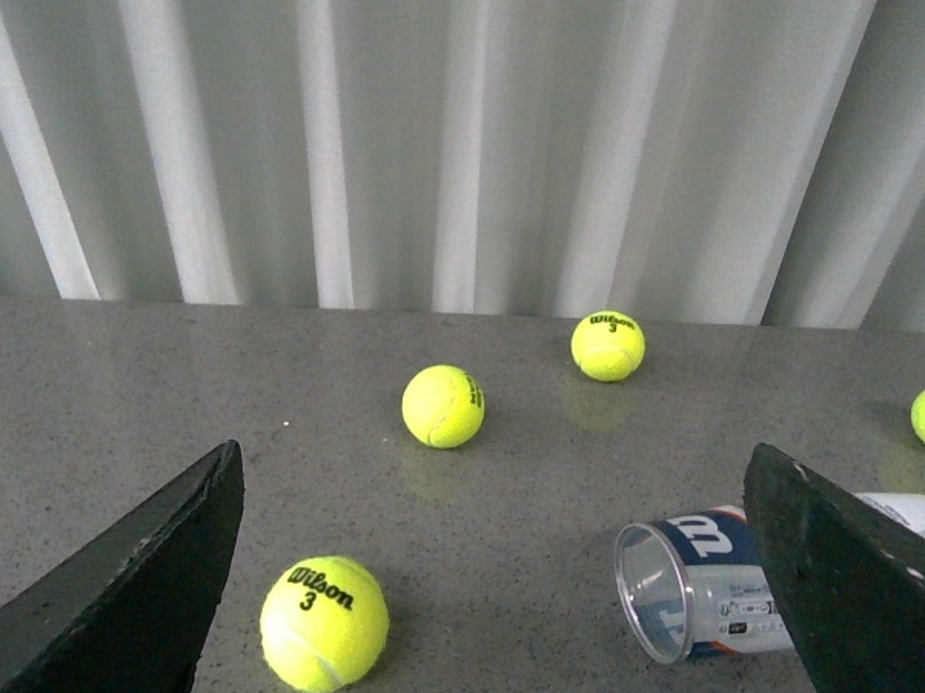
Q: In the wrist camera image, what side-to-side and up-down translation aligns the tool tip with the tennis ball located at column 326, row 615, in m?
A: left: 0.06, then down: 0.21
Q: From the camera, how far is the tennis ball located at column 326, row 615, in m? Leave out the unit.
A: 0.31
